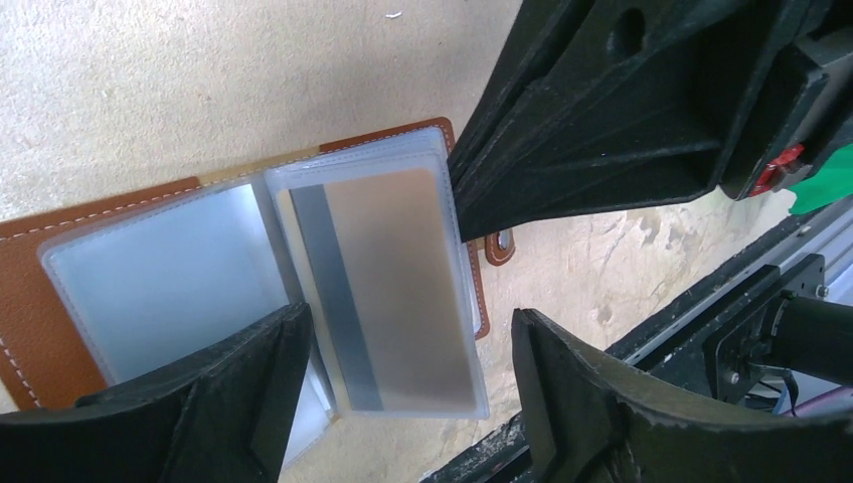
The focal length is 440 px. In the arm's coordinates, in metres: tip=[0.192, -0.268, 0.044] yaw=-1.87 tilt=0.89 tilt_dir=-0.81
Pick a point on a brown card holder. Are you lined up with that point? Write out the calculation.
Brown card holder: at (48, 369)
Going straight down, the gripper lands at: (410, 315)
Gap right in the image ~ -0.103 m
Gap up in the image ~ -0.013 m
Image right, in the arm's axes = (cos(yaw), sin(yaw)) = (cos(-1.87), sin(-1.87)) = (-0.295, -0.956)
Image up, in the arm's axes = (-sin(yaw), cos(yaw)) = (0.956, -0.295)
Move = gap right * image right + gap up * image up = -0.103 * (-0.295, -0.956) + (-0.013) * (0.956, -0.295) = (0.018, 0.102) m
Goal = tip + move = (0.192, -0.268) + (0.018, 0.102) = (0.210, -0.166) m
Length of the move = sqrt(0.018**2 + 0.102**2) = 0.104 m
Lined up (within 0.02 m)? 0.104 >= 0.02, so no
